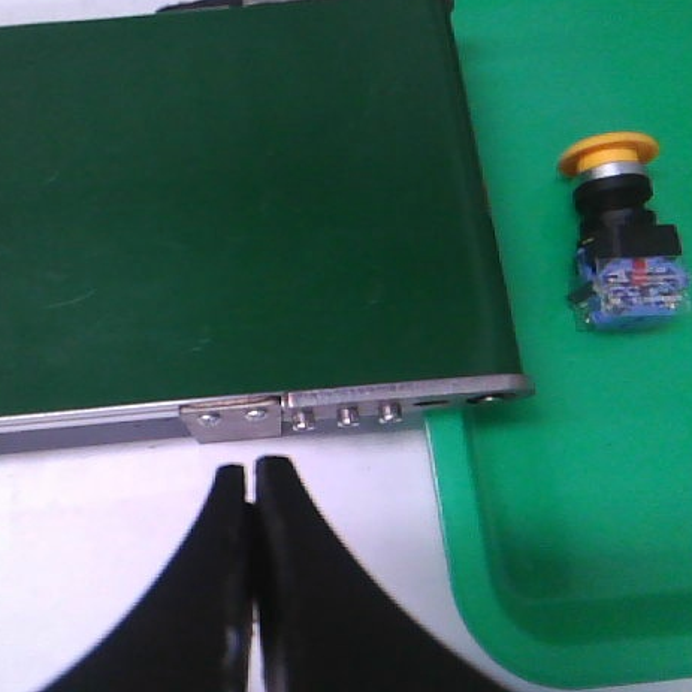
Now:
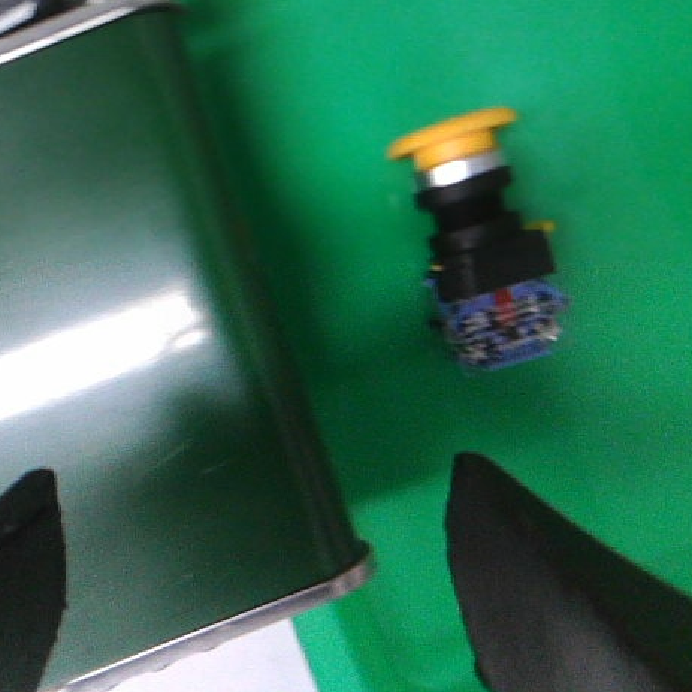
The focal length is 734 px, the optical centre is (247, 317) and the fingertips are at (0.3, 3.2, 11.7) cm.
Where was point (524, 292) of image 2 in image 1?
[656, 264]
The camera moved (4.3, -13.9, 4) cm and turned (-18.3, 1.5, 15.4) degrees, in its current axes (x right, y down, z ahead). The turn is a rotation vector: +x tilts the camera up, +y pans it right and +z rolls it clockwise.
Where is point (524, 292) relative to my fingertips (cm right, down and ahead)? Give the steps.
Same point in image 1: (656, 264)
Lens distortion: small
Corrected for the turn = (656, 264) rotated by (18.3, -1.5, -15.4) degrees = (608, -99)
Shift in y = -99 − 292 = -391 px
Pixels from centre = -99 − 317 = -416 px
Depth = (focal length × move down − pixels from centre × move ahead) ÷ shift = (734 × (-13.9) − (-416) × 4) ÷ (-391) = (-10202.6 − (-1664)) ÷ (-391) = -8538.6 ÷ (-391) = 21.8 cm
Right of the camera = (x − centre x) × depth ÷ focal length = (524 − 247) × 21.8 ÷ 734 = 8.2 cm
Down from the camera = (y − centre y) × depth ÷ focal length = (292 − 317) × 21.8 ÷ 734 = -0.7 cm
From the fingertips = (right, down, depth) − fingertips = (8.2, -0.7, 21.8) − (0.3, 3.2, 11.7) = (7.9, -3.9, 10.1) cm
Would the fingertips close on that exact spot? no
